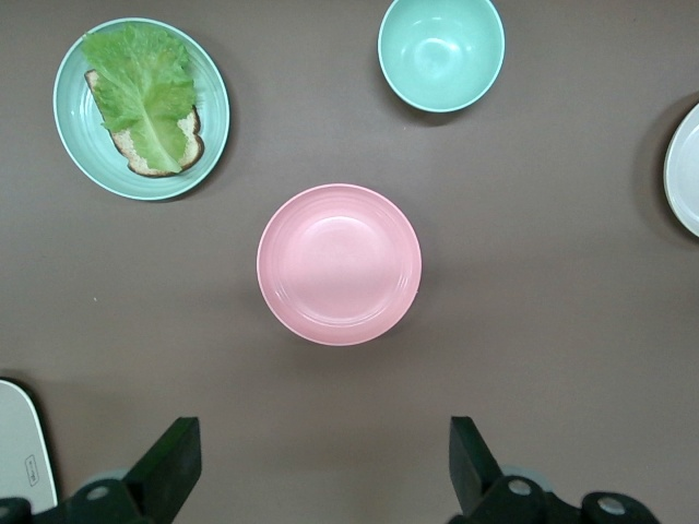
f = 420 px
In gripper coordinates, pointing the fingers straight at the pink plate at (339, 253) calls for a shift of 0.008 m to the left and 0.046 m up.
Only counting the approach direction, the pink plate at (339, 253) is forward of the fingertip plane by 0.371 m.
